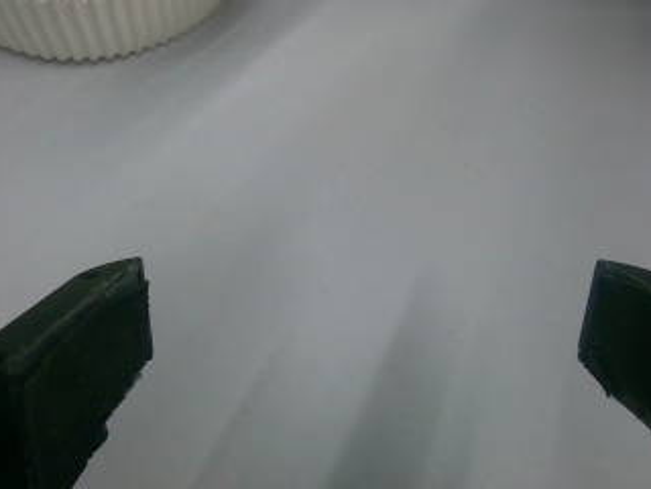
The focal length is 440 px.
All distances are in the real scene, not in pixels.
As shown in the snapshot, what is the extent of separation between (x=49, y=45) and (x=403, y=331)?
0.21 metres

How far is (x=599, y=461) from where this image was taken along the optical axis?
13.8 cm

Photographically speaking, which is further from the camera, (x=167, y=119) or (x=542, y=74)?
(x=542, y=74)

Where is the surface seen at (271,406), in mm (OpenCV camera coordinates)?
(-17, 50, 137)

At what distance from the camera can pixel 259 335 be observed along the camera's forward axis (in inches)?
5.91

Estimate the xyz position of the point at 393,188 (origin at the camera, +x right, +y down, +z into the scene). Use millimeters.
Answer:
(30, -25, 197)

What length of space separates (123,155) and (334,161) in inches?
3.63

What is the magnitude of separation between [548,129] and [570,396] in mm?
146

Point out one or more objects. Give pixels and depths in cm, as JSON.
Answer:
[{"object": "ribbed basket", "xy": [82, 25], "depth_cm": 20.0}]

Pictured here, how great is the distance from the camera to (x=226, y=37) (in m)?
0.25

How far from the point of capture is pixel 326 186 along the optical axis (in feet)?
0.63

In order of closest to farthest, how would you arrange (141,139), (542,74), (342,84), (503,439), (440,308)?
(503,439) < (440,308) < (141,139) < (342,84) < (542,74)

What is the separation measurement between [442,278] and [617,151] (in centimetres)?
13.7

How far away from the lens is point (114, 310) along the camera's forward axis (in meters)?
0.07

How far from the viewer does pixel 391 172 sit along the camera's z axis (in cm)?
20.3

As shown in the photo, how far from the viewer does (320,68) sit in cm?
24.4

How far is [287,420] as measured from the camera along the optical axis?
0.444 feet

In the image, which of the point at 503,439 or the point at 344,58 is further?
the point at 344,58
